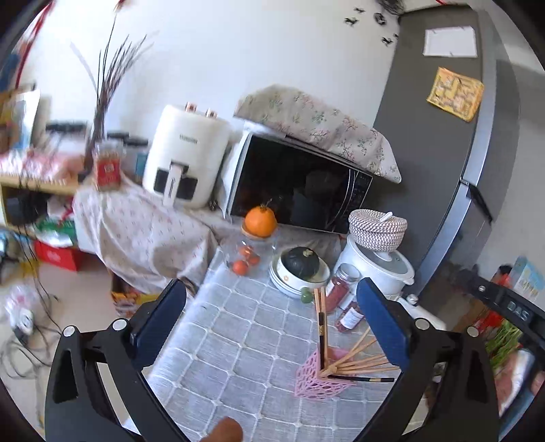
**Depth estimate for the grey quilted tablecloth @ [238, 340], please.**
about 38.1 cm

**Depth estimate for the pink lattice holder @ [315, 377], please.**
about 26.0 cm

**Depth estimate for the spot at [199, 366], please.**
about 29.8 cm

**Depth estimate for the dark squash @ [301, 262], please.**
about 55.4 cm

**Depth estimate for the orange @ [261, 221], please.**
about 51.5 cm

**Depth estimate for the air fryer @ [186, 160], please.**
about 53.7 cm

